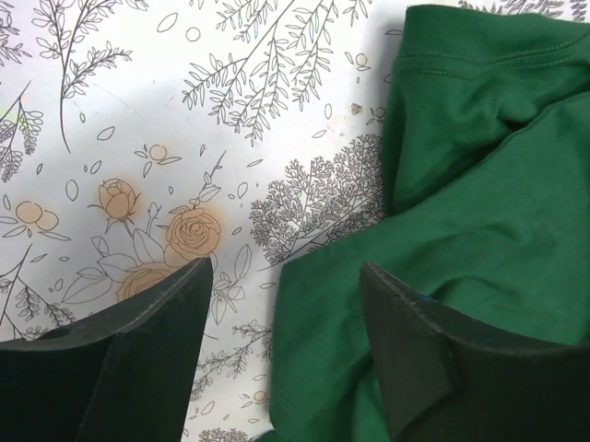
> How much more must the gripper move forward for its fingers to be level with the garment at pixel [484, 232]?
1.2 inches.
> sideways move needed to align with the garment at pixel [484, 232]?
Right: 3.9 inches.
